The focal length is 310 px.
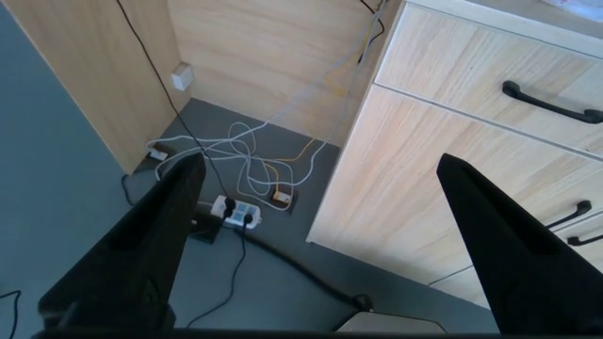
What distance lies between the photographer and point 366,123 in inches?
21.92

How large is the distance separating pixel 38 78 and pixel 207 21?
82.0cm

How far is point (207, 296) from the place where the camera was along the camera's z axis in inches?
38.51

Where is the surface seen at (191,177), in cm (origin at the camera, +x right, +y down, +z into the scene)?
(-4.0, 0.2, 11.5)

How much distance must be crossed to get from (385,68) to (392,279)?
2.733 feet

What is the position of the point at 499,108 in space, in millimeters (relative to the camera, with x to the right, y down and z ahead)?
(285, -92, 453)

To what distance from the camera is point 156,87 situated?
110.8cm

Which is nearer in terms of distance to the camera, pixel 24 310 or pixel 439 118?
pixel 439 118

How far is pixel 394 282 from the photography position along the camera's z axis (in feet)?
3.542

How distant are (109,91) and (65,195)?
41.9 centimetres

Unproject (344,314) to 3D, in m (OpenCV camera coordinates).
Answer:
(0.139, 0.452, 1.013)

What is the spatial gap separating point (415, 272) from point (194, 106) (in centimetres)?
104.1

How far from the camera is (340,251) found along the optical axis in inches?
41.39

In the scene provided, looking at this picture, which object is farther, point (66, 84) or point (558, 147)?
point (66, 84)

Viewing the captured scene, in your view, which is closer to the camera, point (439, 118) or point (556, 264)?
point (556, 264)

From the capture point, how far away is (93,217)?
1049mm

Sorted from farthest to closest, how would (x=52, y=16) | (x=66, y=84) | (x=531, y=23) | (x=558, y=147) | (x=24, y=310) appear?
1. (x=24, y=310)
2. (x=66, y=84)
3. (x=52, y=16)
4. (x=558, y=147)
5. (x=531, y=23)

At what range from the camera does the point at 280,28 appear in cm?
96.9

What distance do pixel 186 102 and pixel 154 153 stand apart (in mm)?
267

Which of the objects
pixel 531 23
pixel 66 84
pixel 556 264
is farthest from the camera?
pixel 66 84

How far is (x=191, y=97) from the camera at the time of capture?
1.330 m

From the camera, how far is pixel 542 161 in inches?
19.87

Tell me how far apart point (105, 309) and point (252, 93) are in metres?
1.203
